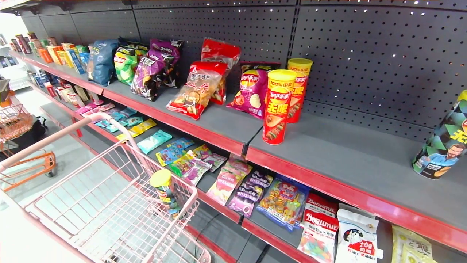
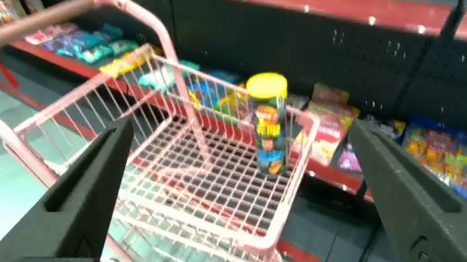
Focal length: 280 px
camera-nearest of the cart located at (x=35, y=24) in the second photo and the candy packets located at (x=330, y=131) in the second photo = The cart.
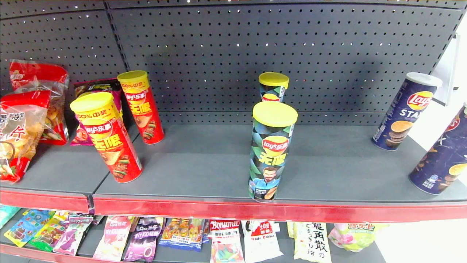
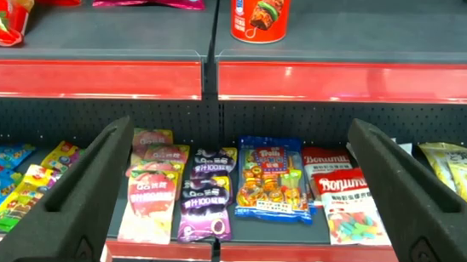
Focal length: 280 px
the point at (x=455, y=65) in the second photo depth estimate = 28 in.
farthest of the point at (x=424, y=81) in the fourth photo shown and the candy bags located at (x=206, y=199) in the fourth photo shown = The candy bags located at (x=206, y=199) in the fourth photo shown.
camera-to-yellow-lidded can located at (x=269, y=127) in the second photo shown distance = 20 in.
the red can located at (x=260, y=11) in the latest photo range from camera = 12 in.
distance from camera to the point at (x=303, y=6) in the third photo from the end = 21 in.
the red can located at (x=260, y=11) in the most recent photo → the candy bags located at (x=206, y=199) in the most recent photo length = 17 in.
